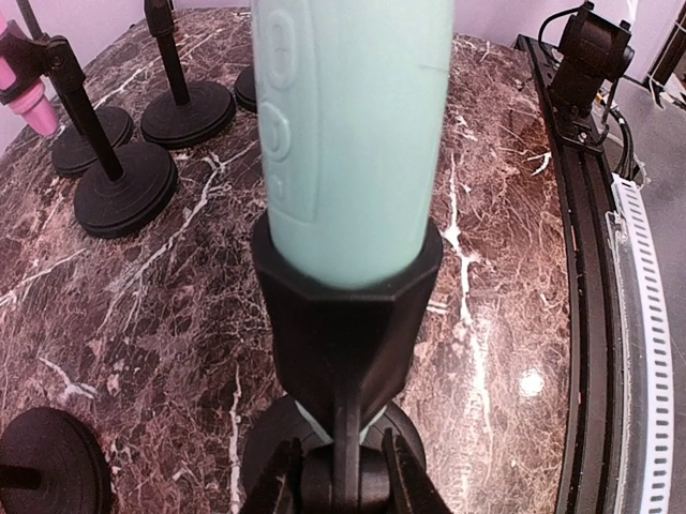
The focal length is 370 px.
Work out how far pixel (234, 82) is from the camera's viewpoint. Use centimetres. Reply in plain English.
Answer:
The depth of pixel (234, 82) is 40.3 cm.
How far back from the lens is pixel (456, 339)? Use centimetres. Reply in plain English.
Answer:
The depth of pixel (456, 339) is 24.9 cm.
Work out how far pixel (271, 175) is from the camera's viewpoint. Use centimetres. Reply in plain English.
Answer:
Pixel (271, 175) appears at a camera distance of 5.9 cm.
how far is it pixel (456, 339) to pixel (458, 466)
Use centimetres. Reply in plain English.
Answer:
The estimated distance from pixel (458, 466) to pixel (456, 339) is 9.0 cm.
Which one is deeper in the image, pixel (64, 245) or pixel (115, 142)? Reply in plain English.
Answer:
Of the pair pixel (115, 142) and pixel (64, 245), the one farther out is pixel (115, 142).
Does pixel (458, 466) sit beyond the 8.8 cm mark from the camera? Return a boolean.
Answer:
true
What's the spatial distance between pixel (64, 245) and pixel (81, 413)? Use centimetres. Reply in plain English.
Answer:
The distance from pixel (64, 245) to pixel (81, 413) is 16.1 cm.
What's the distance to pixel (81, 413) from the camera position? Use centimetres. Reply in plain English.
Answer:
The distance from the camera to pixel (81, 413) comes out to 21.1 cm.
